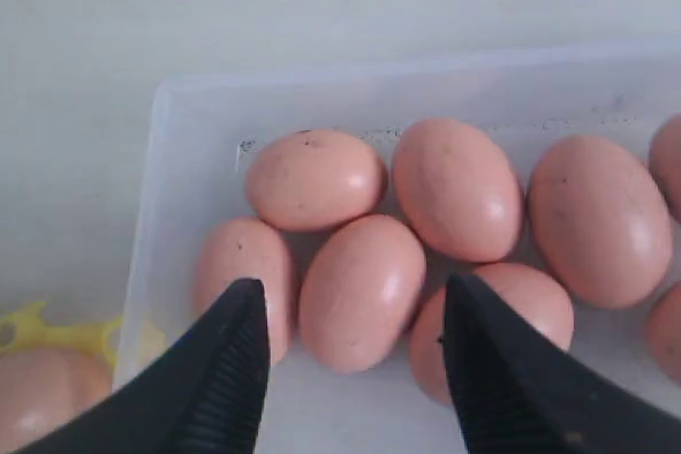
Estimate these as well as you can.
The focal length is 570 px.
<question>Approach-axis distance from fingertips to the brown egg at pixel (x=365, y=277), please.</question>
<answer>about 0.068 m</answer>
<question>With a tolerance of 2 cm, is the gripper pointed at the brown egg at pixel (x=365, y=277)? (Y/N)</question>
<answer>N</answer>
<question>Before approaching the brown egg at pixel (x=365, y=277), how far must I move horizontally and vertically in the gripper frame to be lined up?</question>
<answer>right by 0.005 m / down by 0.032 m</answer>
